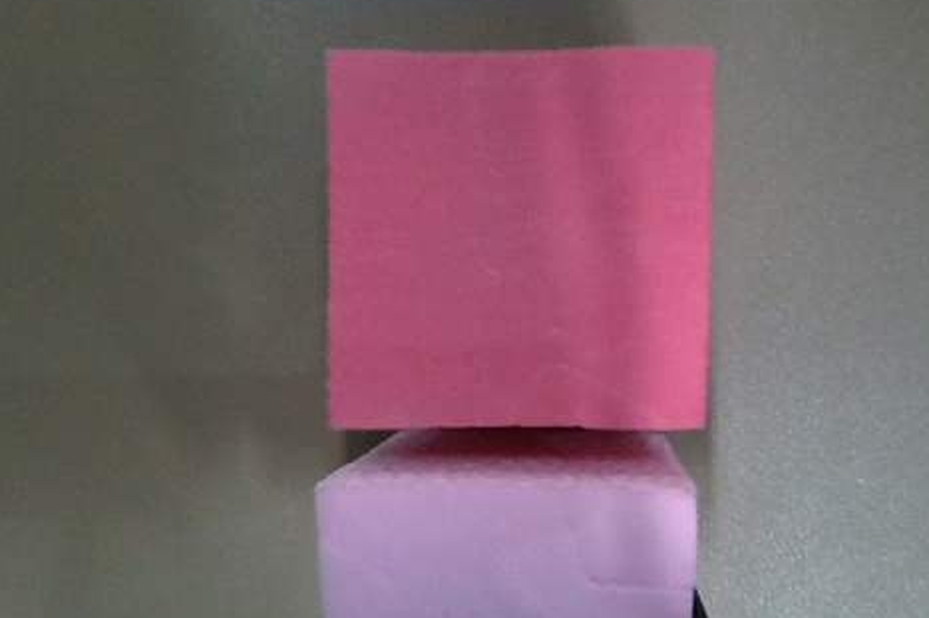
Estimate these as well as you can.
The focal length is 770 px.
Before the grasp: does the pink block seen at (522, 191) fit within a 1 inch grip aperture? Yes or no?
=> no
What distance is there between the small matte pink foam cube seen at (510, 569) and the pink block seen at (522, 191)? Answer in inches.
=> around 2 inches
